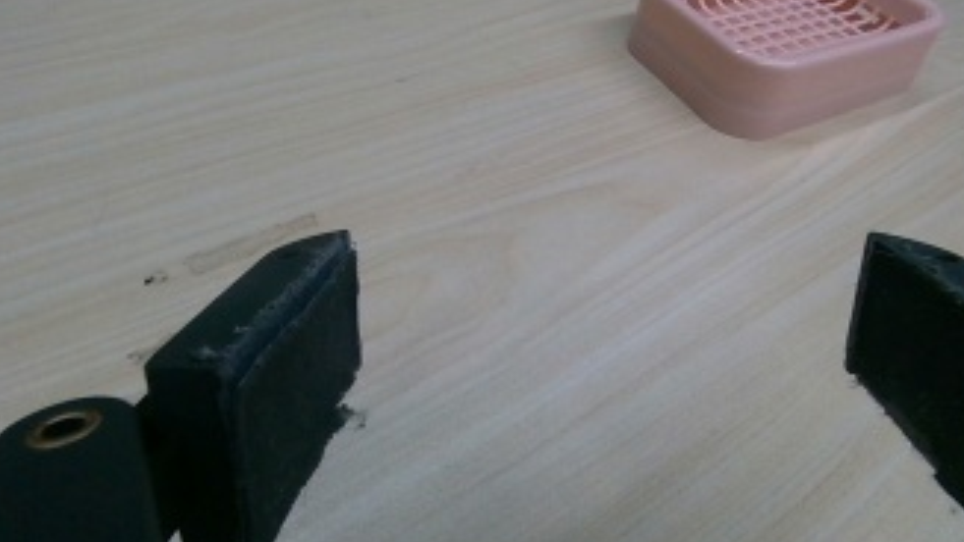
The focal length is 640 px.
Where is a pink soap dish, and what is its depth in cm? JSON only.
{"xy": [785, 36], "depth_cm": 28.3}
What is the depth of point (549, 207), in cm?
22.1
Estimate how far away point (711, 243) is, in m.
0.219
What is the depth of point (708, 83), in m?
0.255
